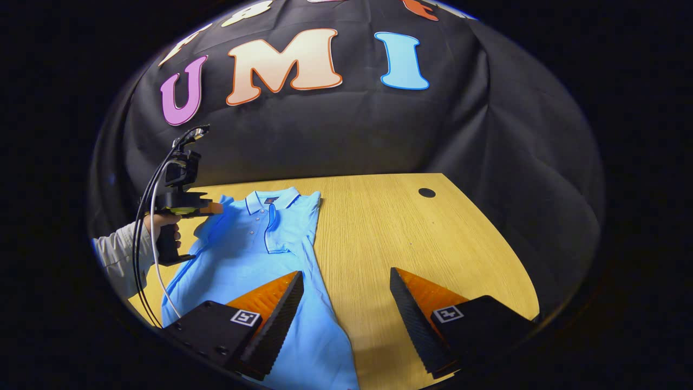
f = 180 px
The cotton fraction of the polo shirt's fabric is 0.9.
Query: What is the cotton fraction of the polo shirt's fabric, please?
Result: The cotton fraction of the polo shirt's fabric is 0.9.
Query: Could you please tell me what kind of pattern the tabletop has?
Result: Light wood grain
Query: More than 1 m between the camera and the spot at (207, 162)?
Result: no
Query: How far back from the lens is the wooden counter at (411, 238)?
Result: 0.343 m
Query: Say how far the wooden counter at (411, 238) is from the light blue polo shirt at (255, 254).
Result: 0.334 m
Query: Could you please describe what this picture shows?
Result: A fisheye view from a gripper shows a light blue polo shirt laid on a wooden table, with a person's hand holding another device on the left and colourful letters on a black cloth behind.
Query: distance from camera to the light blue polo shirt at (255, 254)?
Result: 0.308 m
